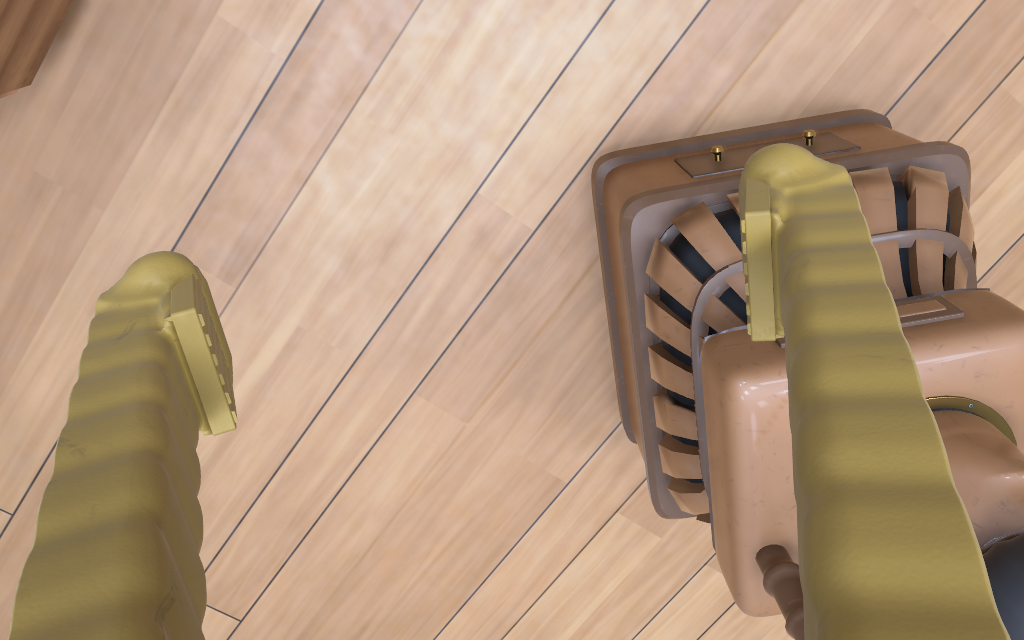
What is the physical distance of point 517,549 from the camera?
1.86 metres

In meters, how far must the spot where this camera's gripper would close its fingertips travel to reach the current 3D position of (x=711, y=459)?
0.88

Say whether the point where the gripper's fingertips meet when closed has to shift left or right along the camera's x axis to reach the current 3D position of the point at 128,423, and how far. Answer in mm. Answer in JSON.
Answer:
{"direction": "left", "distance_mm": 57}

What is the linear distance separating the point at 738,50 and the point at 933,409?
77.6cm

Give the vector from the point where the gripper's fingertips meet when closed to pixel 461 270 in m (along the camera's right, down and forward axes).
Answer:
(-0.085, -0.078, 1.357)

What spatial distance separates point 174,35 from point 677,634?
1635 millimetres

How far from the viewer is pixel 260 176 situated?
4.908ft

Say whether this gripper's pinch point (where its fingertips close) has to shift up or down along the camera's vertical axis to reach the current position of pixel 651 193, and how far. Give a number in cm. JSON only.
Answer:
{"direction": "up", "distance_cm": 16.7}

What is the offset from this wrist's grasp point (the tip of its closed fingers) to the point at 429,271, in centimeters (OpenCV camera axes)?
(-14.5, -7.6, 135.4)

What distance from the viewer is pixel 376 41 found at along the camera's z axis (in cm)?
141.9

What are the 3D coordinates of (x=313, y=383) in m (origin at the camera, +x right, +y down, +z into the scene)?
(-0.389, 0.124, 1.664)

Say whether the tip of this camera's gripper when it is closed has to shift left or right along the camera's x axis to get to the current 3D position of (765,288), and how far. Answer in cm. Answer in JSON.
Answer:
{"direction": "right", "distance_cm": 6.7}

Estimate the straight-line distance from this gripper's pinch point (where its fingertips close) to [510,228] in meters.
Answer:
1.34

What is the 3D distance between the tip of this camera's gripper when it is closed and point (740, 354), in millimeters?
771

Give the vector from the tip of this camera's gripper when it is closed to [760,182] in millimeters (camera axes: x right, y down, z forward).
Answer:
(70, -19, -26)

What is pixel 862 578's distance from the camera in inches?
3.44

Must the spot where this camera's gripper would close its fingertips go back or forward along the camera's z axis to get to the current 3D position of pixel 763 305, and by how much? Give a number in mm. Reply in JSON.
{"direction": "back", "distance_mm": 36}

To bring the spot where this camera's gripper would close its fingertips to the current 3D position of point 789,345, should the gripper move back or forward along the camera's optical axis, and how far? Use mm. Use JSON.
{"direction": "back", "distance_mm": 89}

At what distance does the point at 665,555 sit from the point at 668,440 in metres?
0.66

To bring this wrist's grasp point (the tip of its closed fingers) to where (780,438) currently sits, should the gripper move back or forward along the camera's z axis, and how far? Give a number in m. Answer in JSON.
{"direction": "forward", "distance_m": 0.705}
